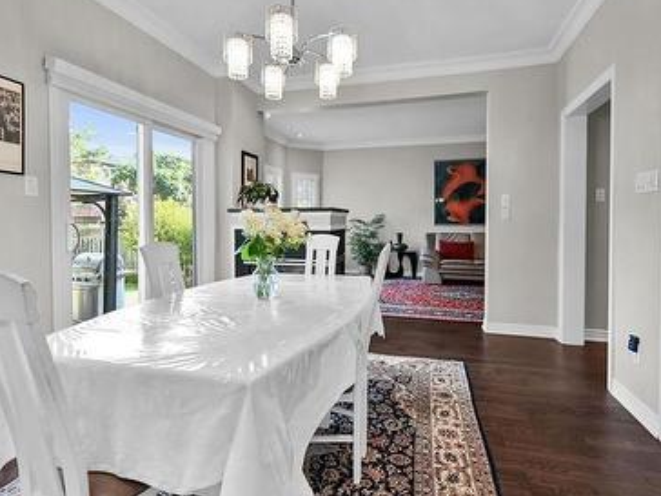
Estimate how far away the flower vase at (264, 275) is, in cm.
203.5
